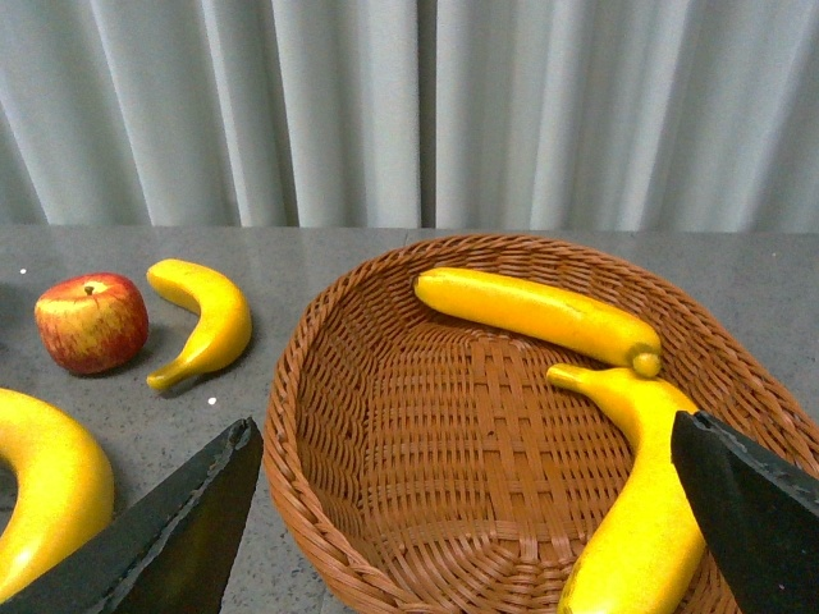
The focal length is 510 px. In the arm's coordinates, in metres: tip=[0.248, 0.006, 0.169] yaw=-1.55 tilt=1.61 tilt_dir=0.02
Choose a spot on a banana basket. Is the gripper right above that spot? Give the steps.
Banana basket: at (442, 482)
Spot straight below the gripper: below the picture
Error right in the picture ≈ 0.005 m
Error up in the picture ≈ 0.123 m
Picture right, in the arm's axes = (cos(yaw), sin(yaw)) = (cos(-1.55), sin(-1.55)) = (0.021, -1.000)
Picture up, in the arm's axes = (-sin(yaw), cos(yaw)) = (1.000, 0.021)
Move = error right × picture right + error up × picture up = 0.005 × (0.021, -1.000) + 0.123 × (1.000, 0.021) = (0.123, -0.002) m
Goal = tip + move = (0.248, 0.006) + (0.123, -0.002) = (0.371, 0.004) m
Distance to move = √(0.123² + (-0.002)²) = 0.123 m
Lined up (within 0.02 m)? 0.123 ≥ 0.02, so no
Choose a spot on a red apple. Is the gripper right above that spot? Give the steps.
Red apple: at (92, 316)
Spot straight below the gripper: below the picture
Error right in the picture ≈ -0.237 m
Error up in the picture ≈ 0.236 m
Picture right, in the arm's axes = (cos(yaw), sin(yaw)) = (cos(-1.55), sin(-1.55)) = (0.021, -1.000)
Picture up, in the arm's axes = (-sin(yaw), cos(yaw)) = (1.000, 0.021)
Move = error right × picture right + error up × picture up = -0.237 × (0.021, -1.000) + 0.236 × (1.000, 0.021) = (0.231, 0.242) m
Goal = tip + move = (0.248, 0.006) + (0.231, 0.242) = (0.479, 0.248) m
Distance to move = √(0.231² + 0.242²) = 0.335 m
Lined up (within 0.02 m)? 0.335 ≥ 0.02, so no
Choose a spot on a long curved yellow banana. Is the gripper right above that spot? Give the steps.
Long curved yellow banana: at (60, 467)
Spot straight below the gripper: below the picture
Error right in the picture ≈ -0.188 m
Error up in the picture ≈ 0.109 m
Picture right, in the arm's axes = (cos(yaw), sin(yaw)) = (cos(-1.55), sin(-1.55)) = (0.021, -1.000)
Picture up, in the arm's axes = (-sin(yaw), cos(yaw)) = (1.000, 0.021)
Move = error right × picture right + error up × picture up = -0.188 × (0.021, -1.000) + 0.109 × (1.000, 0.021) = (0.105, 0.190) m
Goal = tip + move = (0.248, 0.006) + (0.105, 0.190) = (0.353, 0.196) m
Distance to move = √(0.105² + 0.190²) = 0.217 m
Lined up (within 0.02 m)? 0.217 ≥ 0.02, so no
